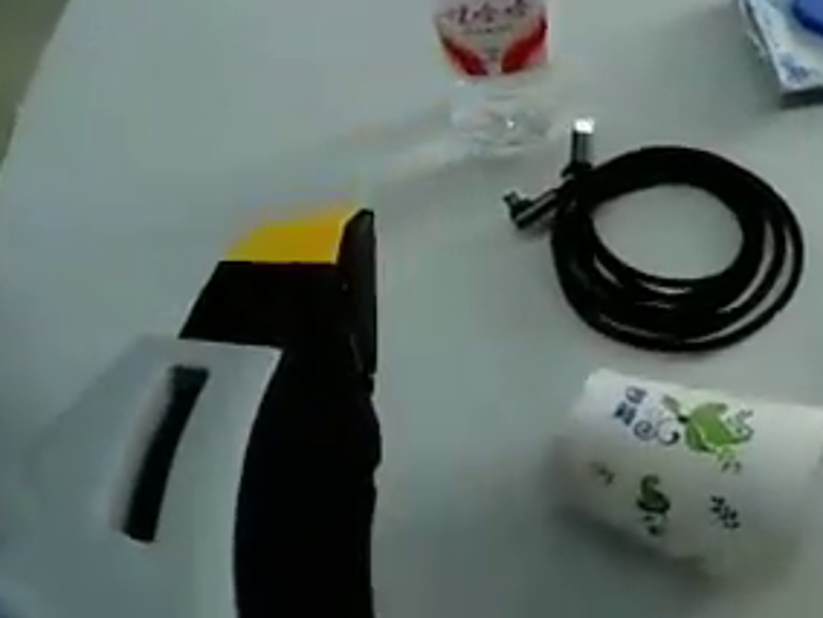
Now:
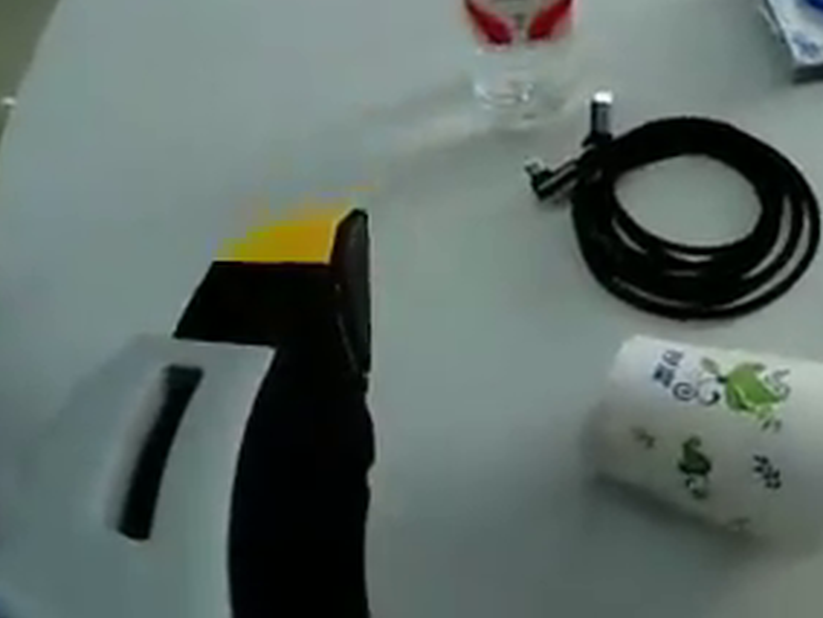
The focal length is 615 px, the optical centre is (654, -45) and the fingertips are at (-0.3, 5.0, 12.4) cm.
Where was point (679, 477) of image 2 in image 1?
[638, 514]
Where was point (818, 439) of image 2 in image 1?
[779, 479]
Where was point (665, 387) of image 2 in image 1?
[625, 425]
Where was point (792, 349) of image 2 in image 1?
[761, 386]
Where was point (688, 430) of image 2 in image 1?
[647, 469]
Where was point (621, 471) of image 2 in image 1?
[582, 504]
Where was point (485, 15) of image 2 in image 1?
[459, 48]
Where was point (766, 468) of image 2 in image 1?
[723, 509]
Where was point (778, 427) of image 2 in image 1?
[738, 469]
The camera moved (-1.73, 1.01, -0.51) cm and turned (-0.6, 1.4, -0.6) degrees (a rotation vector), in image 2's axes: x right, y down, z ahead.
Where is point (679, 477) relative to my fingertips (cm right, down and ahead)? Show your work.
In image 1: (638, 514)
Lens distortion: too large to triangulate
Depth by eye ~ 13.4 cm
Right of the camera ~ 0.7 cm
Down from the camera ~ 15.6 cm
Offset = (right, down, depth) - fingertips = (0.7, 15.6, 13.4) - (-0.3, 5.0, 12.4) = (1.0, 10.6, 1.0) cm
Between the fingers? no
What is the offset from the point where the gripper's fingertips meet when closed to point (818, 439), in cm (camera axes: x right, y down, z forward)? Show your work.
In image 1: (779, 479)
Lens distortion: too large to triangulate
Depth by eye ~ 13.5 cm
Right of the camera ~ 4.8 cm
Down from the camera ~ 14.3 cm
Offset = (right, down, depth) - fingertips = (4.8, 14.3, 13.5) - (-0.3, 5.0, 12.4) = (5.1, 9.3, 1.1) cm
Between the fingers? no
